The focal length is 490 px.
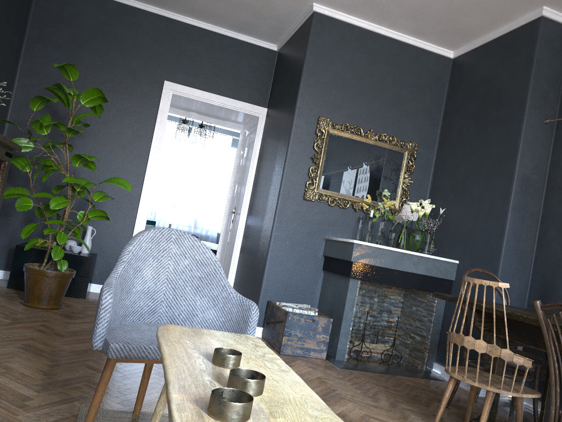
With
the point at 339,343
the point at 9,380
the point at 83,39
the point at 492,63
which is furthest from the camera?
the point at 83,39

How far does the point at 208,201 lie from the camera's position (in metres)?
9.81

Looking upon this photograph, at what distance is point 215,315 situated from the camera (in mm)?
2118

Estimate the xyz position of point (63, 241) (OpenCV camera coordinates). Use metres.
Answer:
(-1.67, 0.17, 3.74)

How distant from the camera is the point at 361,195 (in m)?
4.53

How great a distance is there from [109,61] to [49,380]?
11.9 feet

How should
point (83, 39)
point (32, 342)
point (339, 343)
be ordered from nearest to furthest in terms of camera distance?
point (32, 342), point (339, 343), point (83, 39)

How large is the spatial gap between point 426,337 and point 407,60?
2.59 m

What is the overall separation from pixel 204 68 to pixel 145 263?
12.1ft

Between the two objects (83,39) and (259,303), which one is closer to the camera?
(259,303)

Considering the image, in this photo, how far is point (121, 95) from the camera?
4998 millimetres

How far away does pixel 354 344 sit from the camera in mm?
4188

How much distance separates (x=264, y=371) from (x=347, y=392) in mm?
2121

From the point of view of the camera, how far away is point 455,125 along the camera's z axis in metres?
4.57

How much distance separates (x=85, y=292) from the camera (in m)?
4.42

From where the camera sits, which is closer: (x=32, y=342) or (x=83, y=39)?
(x=32, y=342)

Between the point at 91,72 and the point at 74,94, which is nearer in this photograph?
the point at 74,94

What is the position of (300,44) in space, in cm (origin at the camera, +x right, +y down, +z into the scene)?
(18, -165, 462)

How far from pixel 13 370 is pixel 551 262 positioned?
355 cm

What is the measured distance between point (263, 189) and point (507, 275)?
2.36 m

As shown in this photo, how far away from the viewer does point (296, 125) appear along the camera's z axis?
4.36m

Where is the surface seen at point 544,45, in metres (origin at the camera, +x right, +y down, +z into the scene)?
(2.05, -1.34, 3.79)

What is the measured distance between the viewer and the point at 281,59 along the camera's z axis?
17.1 feet
